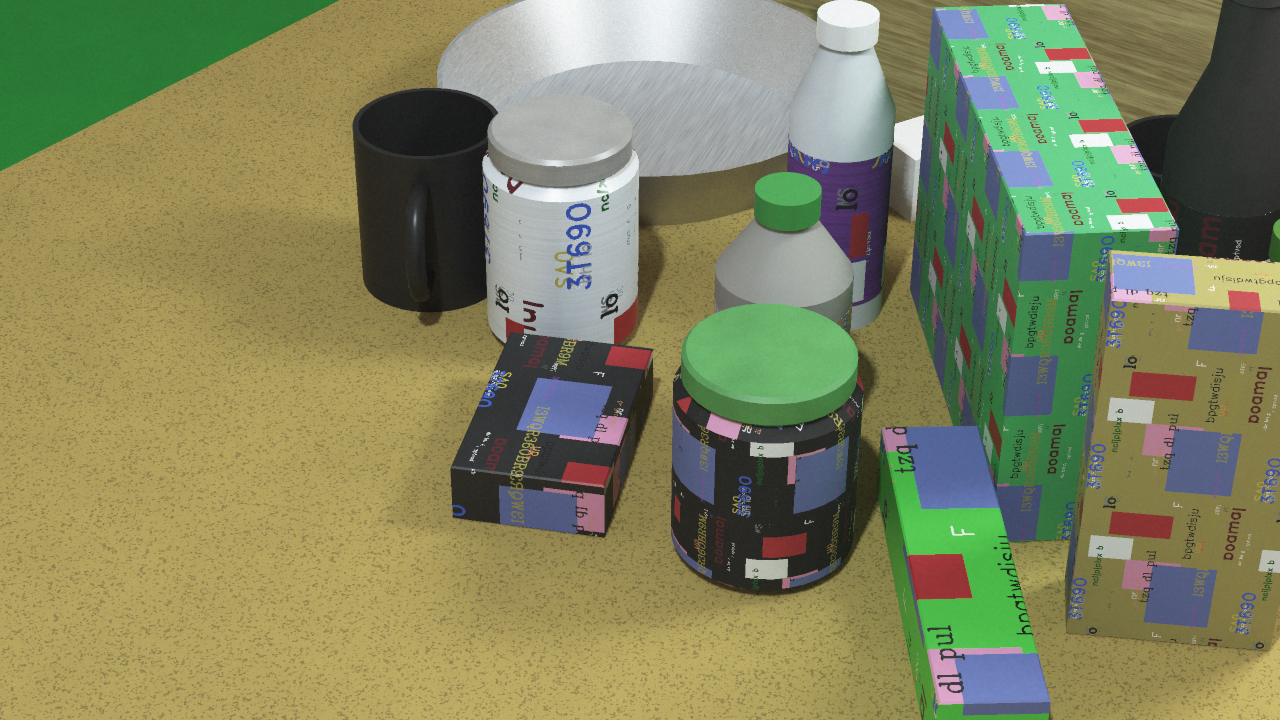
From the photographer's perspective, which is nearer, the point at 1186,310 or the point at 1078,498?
the point at 1186,310

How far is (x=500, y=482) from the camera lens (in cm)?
109.2

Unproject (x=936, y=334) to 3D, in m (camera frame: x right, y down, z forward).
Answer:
(0.148, -0.013, 1.204)

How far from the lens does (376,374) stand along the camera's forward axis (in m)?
1.205

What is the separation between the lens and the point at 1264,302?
3.105 feet

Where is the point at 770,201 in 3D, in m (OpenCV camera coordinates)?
(0.058, -0.070, 1.071)

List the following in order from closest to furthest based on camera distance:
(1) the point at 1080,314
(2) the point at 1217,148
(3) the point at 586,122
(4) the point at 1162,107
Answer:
(1) the point at 1080,314, (2) the point at 1217,148, (3) the point at 586,122, (4) the point at 1162,107

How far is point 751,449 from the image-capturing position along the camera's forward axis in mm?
1018

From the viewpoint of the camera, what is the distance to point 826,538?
105.5 centimetres

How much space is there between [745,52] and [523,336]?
1.155 feet

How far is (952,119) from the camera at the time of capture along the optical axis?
3.749 feet

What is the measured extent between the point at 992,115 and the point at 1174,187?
0.101 metres

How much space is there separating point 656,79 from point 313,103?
0.206 meters

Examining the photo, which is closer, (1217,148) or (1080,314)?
(1080,314)

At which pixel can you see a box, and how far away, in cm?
(956,578), 101.6 cm

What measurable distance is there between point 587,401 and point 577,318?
0.073 m

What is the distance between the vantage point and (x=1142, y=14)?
1708 mm

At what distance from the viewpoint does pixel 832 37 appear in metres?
1.159
